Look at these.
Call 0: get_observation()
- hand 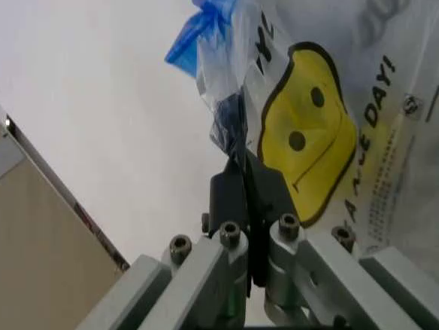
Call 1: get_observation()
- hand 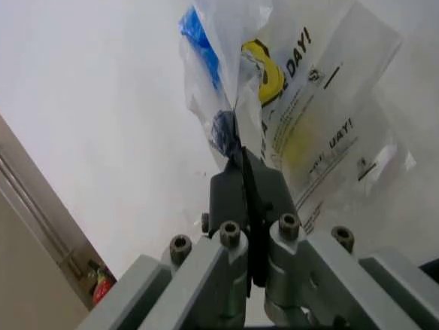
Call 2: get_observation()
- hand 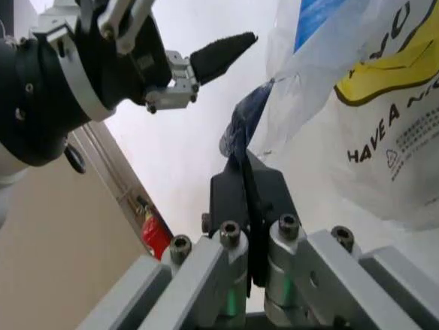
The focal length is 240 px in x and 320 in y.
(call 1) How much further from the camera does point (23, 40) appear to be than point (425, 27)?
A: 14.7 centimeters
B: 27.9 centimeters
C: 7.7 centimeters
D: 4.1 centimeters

B

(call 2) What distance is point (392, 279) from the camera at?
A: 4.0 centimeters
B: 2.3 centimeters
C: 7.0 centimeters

C

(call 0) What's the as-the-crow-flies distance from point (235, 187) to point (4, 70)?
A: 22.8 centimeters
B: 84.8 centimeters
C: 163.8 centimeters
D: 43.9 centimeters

B

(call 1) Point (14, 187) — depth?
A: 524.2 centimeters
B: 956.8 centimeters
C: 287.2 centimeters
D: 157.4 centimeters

C

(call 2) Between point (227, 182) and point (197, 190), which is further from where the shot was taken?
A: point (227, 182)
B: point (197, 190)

B

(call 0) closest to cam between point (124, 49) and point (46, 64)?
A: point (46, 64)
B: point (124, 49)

B

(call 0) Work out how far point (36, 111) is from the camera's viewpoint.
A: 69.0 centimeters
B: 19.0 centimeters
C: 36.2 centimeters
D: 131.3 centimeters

A

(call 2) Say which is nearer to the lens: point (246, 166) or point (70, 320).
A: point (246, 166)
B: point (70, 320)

A

